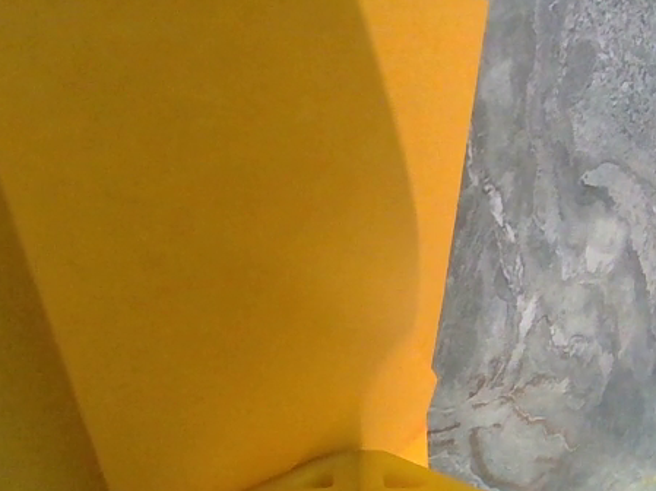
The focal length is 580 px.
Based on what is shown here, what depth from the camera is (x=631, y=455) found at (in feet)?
0.683

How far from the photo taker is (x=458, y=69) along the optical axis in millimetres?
87

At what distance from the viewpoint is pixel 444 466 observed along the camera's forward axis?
0.114 m

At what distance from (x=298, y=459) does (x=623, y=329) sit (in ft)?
0.416

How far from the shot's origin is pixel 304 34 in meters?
0.066

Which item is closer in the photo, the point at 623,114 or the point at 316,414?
the point at 316,414

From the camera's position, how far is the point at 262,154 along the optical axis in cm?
6.5

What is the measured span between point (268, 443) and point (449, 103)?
0.183 feet

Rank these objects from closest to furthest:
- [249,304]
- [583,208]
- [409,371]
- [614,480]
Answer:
[249,304] < [409,371] < [583,208] < [614,480]

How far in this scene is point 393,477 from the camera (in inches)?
3.10

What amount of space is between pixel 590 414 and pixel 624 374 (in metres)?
0.023

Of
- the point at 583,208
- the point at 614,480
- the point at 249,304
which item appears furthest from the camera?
the point at 614,480

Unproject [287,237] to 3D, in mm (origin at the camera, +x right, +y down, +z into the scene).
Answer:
(-5, -1, 71)

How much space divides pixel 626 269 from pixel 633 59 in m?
0.059

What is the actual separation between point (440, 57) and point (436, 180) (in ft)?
0.059

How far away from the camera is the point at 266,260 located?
0.069 metres

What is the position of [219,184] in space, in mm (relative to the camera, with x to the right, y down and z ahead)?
(-12, -7, 63)

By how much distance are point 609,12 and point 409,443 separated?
0.311ft

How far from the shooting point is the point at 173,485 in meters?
0.068

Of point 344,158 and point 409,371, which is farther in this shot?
point 409,371

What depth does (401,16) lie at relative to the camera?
76mm

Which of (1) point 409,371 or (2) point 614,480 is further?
(2) point 614,480

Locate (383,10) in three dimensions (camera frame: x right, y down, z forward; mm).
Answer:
(7, -30, 73)
